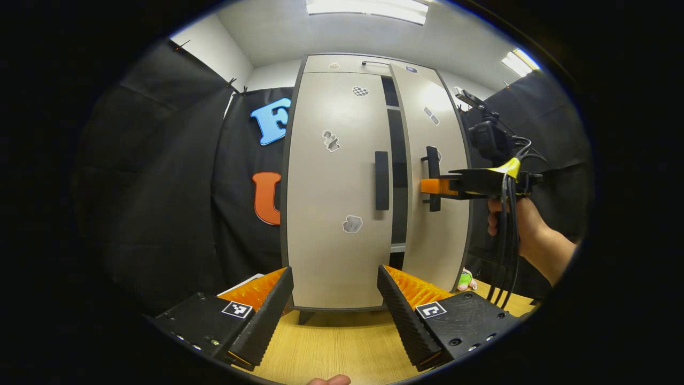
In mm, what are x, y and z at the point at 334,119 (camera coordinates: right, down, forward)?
(-16, -210, 382)

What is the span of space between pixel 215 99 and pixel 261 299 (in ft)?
3.412

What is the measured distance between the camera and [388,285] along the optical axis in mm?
114

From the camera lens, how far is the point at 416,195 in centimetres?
36.3

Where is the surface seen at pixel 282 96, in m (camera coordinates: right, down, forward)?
(-0.367, -0.696, 0.855)

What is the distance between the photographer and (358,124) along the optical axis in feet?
1.258

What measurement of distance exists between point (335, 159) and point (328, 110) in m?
0.151

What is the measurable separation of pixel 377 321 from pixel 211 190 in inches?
38.82

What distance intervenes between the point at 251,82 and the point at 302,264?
1274 millimetres

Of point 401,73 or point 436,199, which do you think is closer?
point 436,199

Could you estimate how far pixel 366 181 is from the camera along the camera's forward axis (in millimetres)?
378

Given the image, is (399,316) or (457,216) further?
(457,216)

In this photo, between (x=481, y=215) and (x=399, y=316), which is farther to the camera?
(x=481, y=215)

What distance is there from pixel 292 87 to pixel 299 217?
99.8 cm

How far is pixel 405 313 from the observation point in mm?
70

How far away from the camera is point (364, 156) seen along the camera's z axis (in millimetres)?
380

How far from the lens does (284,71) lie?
2.817 ft

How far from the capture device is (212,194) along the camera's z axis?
2.324ft

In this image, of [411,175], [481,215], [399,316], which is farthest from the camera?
[481,215]

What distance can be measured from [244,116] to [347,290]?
106.9cm

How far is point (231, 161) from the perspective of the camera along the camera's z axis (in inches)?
29.73

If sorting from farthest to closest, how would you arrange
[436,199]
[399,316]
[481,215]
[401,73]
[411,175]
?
[481,215] > [401,73] > [411,175] > [436,199] > [399,316]

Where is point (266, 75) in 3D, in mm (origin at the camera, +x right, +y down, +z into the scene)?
(-531, -959, 838)
